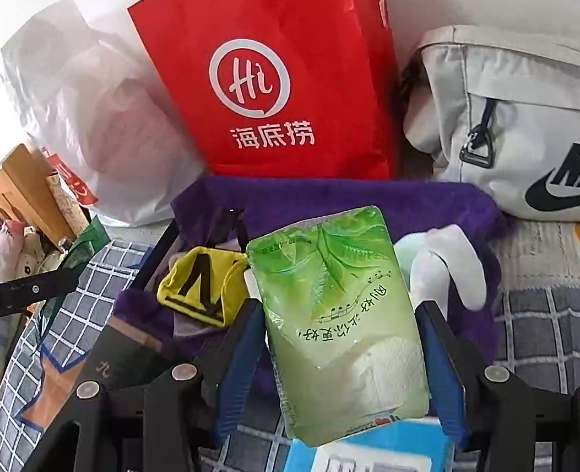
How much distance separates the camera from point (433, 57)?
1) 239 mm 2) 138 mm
1

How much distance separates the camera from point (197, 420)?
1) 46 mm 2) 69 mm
2

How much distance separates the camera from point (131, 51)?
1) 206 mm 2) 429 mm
2

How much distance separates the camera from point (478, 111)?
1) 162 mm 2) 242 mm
2

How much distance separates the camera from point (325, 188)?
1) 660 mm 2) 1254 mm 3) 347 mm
3

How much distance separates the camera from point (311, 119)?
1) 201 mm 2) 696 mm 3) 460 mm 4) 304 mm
4

